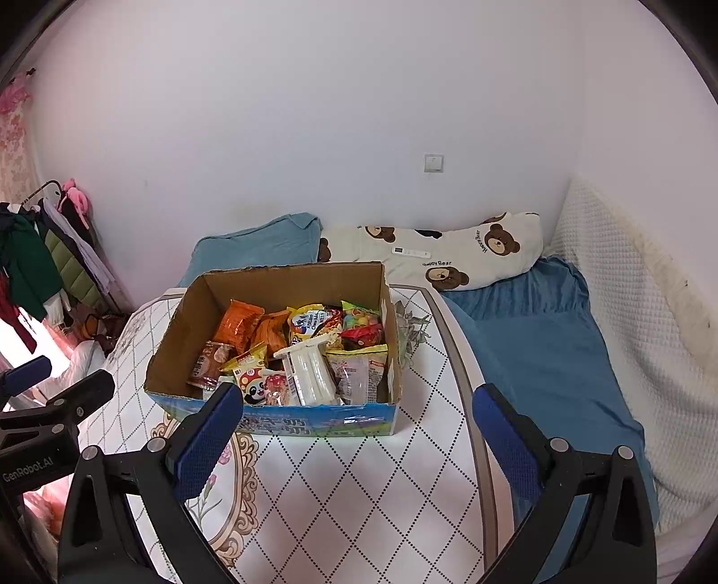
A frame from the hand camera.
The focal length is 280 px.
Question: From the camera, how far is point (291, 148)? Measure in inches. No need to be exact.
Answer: 40in

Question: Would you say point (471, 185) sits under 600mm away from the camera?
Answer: no

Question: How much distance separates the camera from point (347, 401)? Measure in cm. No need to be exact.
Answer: 36cm

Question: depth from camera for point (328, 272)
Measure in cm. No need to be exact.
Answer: 49cm

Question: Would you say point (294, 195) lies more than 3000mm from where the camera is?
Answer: no

